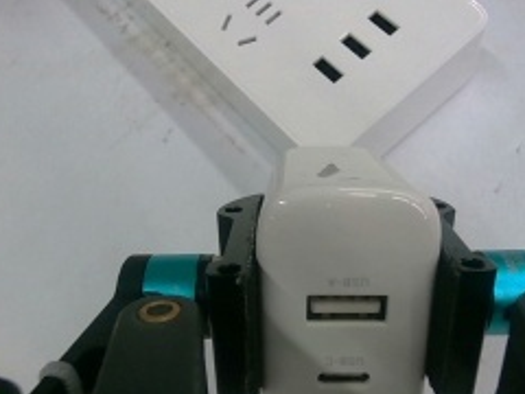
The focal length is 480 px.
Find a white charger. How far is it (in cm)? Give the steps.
Position in the image: (348, 226)
Endpoints: (263, 298), (429, 298)
Size in pixels = 429 - 263 = 166 px
Physical size ≈ 3.2 cm
Distance from the camera = focal length × physical size / size in pixels = 480 × 3.2 / 166 = 9.3 cm
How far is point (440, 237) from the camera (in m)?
0.097
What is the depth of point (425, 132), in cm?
19.6
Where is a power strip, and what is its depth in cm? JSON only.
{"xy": [333, 68], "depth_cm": 17.7}
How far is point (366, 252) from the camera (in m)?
0.088
